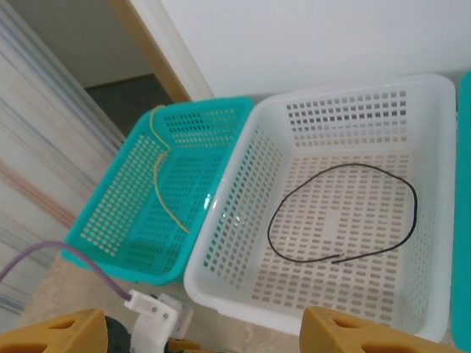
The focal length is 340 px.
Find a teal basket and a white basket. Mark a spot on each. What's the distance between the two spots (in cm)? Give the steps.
Teal basket: pixel (123, 230), depth: about 65.1 cm
White basket: pixel (394, 125), depth: about 47.1 cm
Difference across the image: about 45.4 cm
Depth difference = 65.1 - 47.1 = 18.0 cm
Total distance = sqrt(difference across the image^2 + depth difference^2) = sqrt(45.4^2 + 18.0^2) = 48.8 cm
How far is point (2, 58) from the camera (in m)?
0.686
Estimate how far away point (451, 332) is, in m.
0.261
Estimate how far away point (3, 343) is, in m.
0.072
